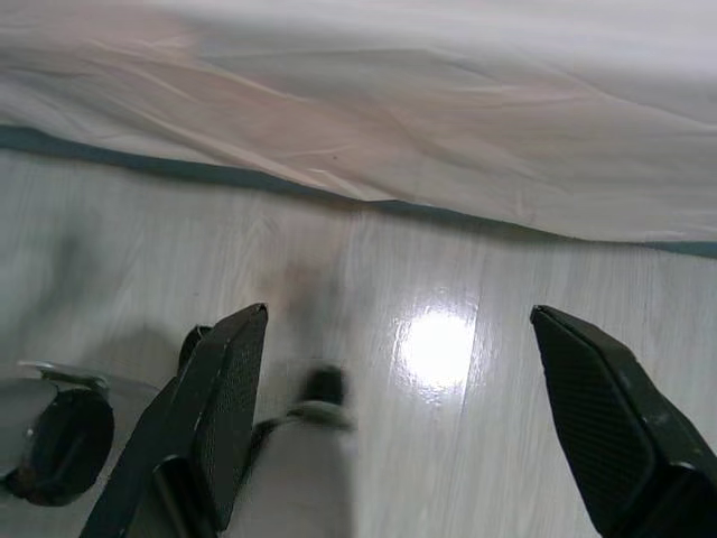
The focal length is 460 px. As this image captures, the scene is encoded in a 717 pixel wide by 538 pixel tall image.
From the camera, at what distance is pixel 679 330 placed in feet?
2.159

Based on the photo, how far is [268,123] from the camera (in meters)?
0.406

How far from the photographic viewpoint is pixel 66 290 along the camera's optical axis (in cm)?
68.9

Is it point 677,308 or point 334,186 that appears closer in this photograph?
point 334,186

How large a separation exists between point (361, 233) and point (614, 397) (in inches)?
24.28

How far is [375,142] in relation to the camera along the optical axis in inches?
16.07

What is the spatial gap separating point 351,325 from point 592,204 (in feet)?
1.218

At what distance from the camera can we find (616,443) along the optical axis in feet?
0.248

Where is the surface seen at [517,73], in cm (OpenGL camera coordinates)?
(10.6, 12.6, -30.2)

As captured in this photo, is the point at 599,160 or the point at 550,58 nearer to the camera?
the point at 550,58

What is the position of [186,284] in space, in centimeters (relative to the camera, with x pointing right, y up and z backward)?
(-25.8, -3.0, -69.3)

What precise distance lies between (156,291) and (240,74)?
17.34 inches

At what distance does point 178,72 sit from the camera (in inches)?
14.37

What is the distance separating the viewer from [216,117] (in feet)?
1.354

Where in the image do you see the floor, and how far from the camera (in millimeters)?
(448, 291), 691 millimeters

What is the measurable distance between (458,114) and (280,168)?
0.622 feet

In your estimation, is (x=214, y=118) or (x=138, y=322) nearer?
(x=214, y=118)

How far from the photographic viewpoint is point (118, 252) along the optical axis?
2.282 feet
